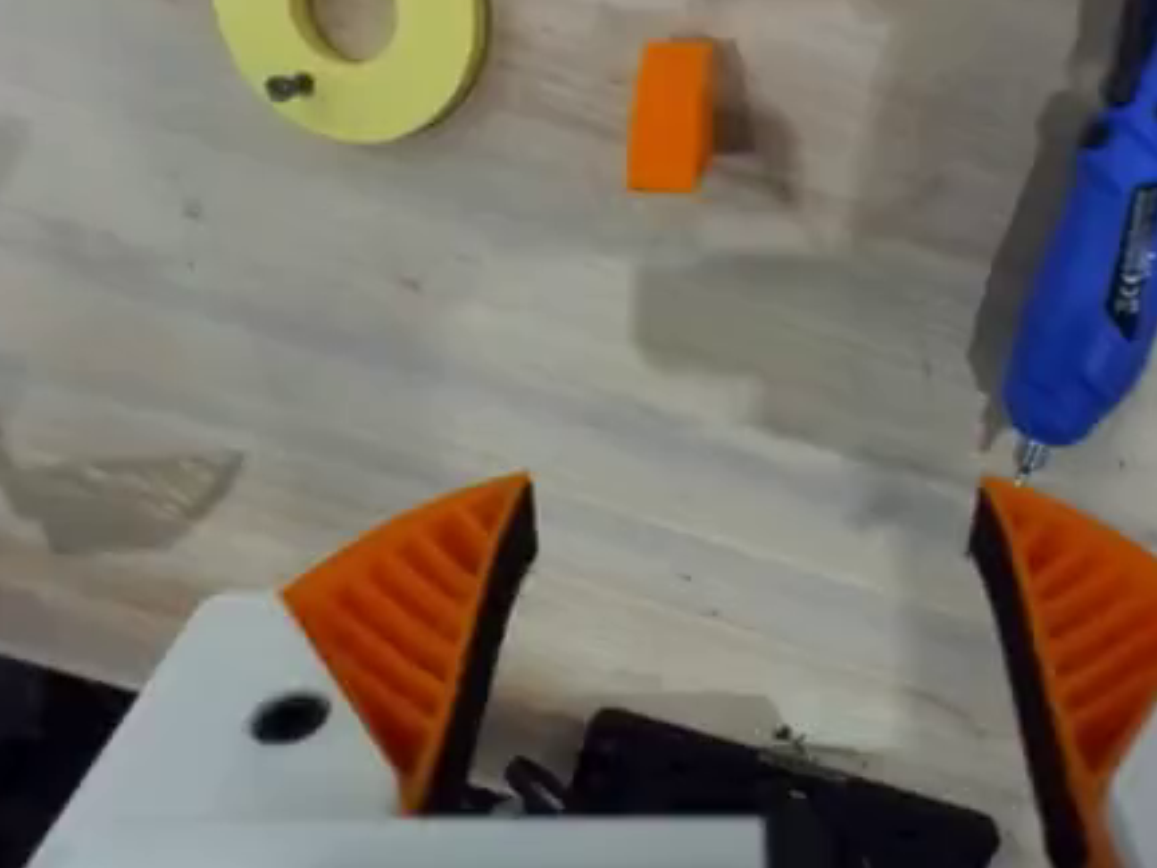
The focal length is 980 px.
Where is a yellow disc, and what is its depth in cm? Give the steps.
Position in the image: (357, 103)
Edge pixels: (237, 58), (480, 58)
Apparent size = 480 - 237 = 243 px
Actual size ≈ 8.4 cm
Depth = focal length · actual size / apparent size = 980 · 8.4 / 243 = 33.9 cm
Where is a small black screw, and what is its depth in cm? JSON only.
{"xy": [287, 84], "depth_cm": 32.8}
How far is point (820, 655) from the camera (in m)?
0.44
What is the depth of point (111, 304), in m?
0.39
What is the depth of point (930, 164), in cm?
35.3
